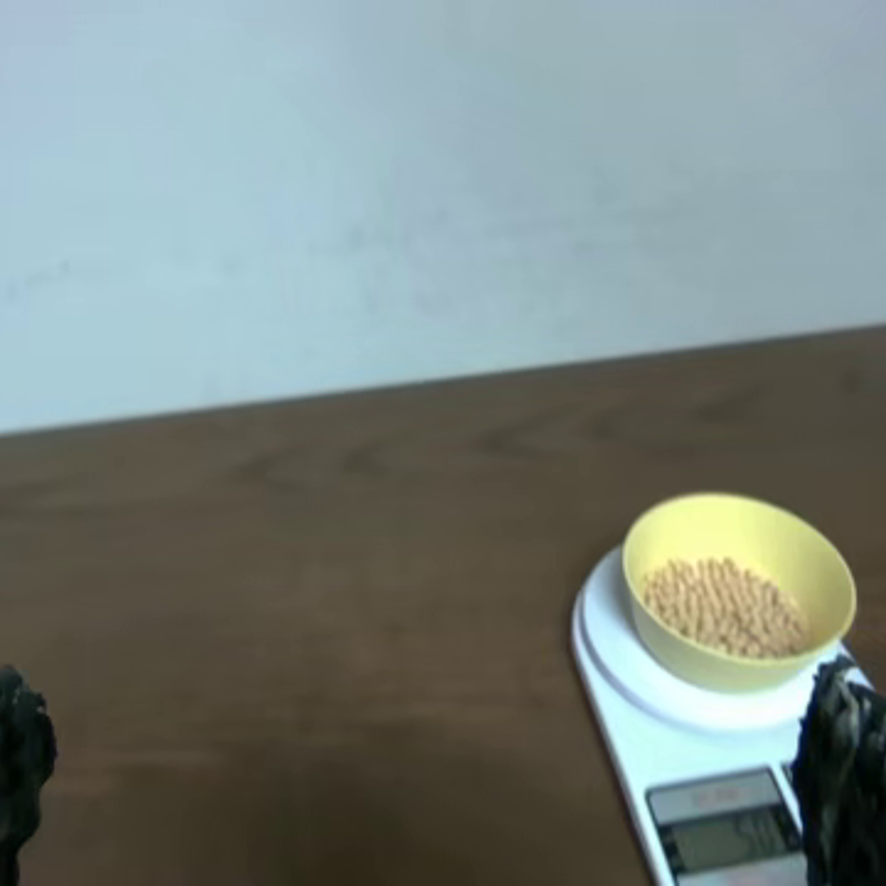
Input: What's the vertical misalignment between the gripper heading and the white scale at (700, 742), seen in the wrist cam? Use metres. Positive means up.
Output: -0.250
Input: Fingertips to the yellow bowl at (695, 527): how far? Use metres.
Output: 0.415
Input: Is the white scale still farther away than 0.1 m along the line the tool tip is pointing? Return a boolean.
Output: True
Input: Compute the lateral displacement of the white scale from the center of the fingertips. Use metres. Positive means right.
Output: 0.140
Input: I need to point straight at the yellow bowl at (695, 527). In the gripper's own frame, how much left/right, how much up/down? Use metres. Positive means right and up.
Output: 0.158, -0.184
